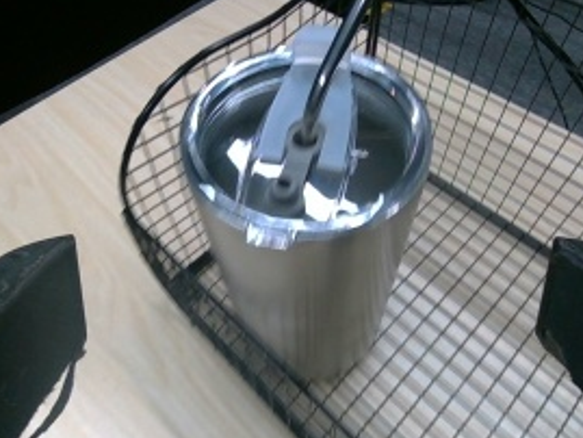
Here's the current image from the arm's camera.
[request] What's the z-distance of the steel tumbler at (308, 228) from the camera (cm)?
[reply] 14.1 cm
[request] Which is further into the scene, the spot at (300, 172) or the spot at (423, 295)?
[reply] the spot at (423, 295)
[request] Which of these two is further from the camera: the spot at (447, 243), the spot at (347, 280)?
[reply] the spot at (447, 243)
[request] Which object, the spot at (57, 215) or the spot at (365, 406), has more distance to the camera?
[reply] the spot at (57, 215)
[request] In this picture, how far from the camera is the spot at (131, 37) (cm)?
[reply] 130.6 cm
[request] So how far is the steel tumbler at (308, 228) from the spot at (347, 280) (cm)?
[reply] 3.7 cm
